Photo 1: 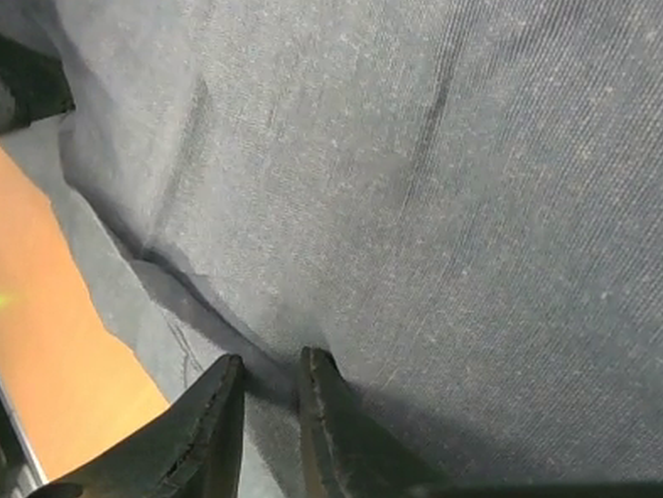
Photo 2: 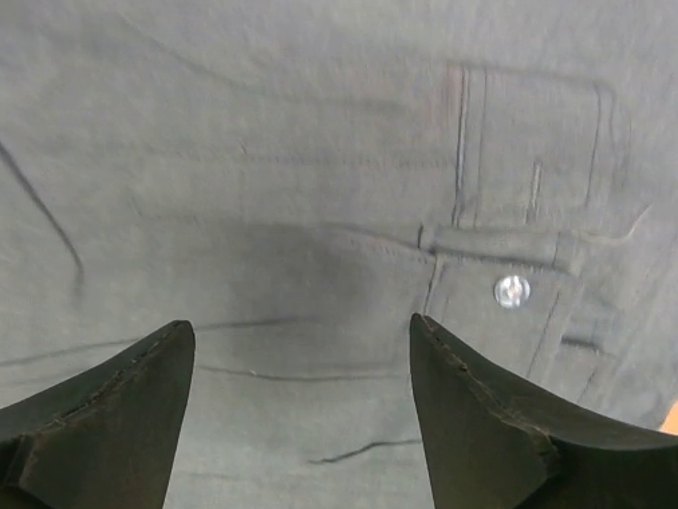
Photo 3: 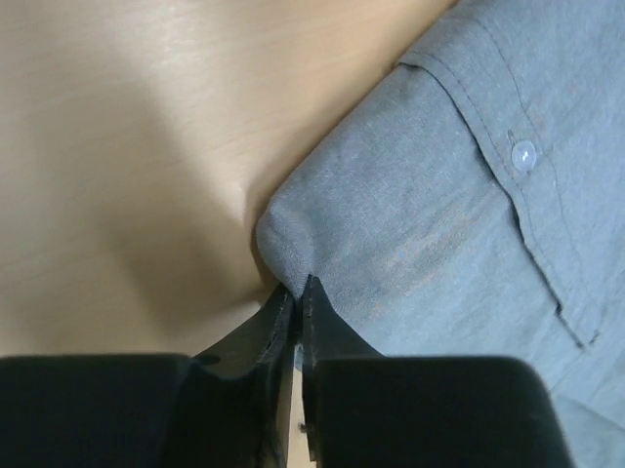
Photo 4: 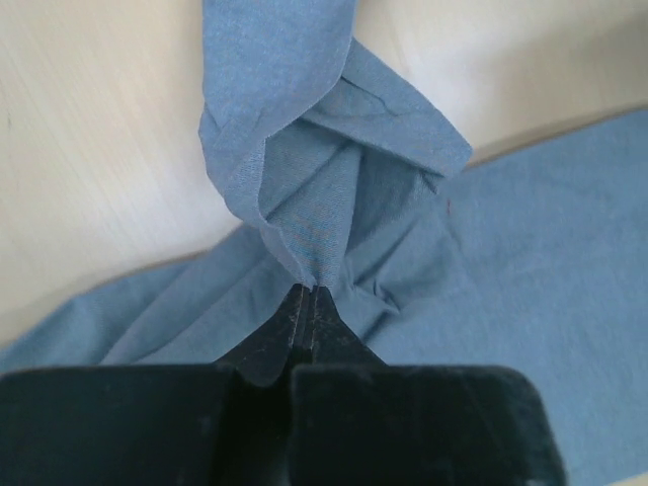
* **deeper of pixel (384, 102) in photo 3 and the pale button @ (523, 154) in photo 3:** the pale button @ (523, 154) in photo 3
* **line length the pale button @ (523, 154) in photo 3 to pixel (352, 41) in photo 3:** 0.09 m
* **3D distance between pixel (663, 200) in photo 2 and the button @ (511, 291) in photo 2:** 0.07 m
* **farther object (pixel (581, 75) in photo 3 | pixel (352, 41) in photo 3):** pixel (581, 75) in photo 3
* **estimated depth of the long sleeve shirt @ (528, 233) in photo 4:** 0.24 m
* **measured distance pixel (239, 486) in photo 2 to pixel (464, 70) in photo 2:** 0.18 m
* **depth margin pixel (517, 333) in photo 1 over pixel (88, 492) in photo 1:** 0.03 m
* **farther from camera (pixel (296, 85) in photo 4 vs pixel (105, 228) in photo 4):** pixel (105, 228) in photo 4
